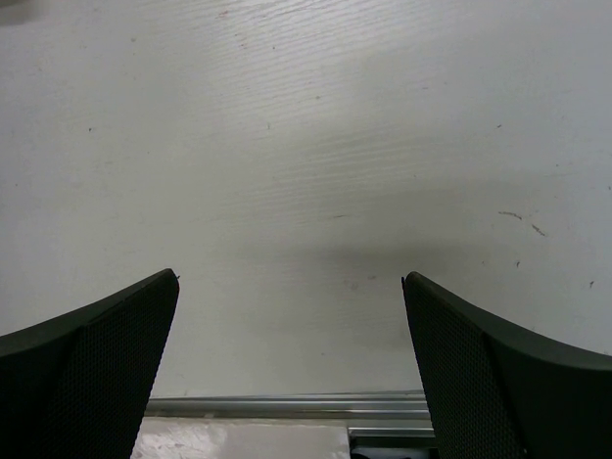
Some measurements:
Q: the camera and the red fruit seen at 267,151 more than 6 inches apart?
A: not found
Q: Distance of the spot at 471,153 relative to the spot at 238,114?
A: 6.0 inches
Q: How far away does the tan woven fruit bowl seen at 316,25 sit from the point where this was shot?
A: not in view
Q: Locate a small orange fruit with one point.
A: not in the image
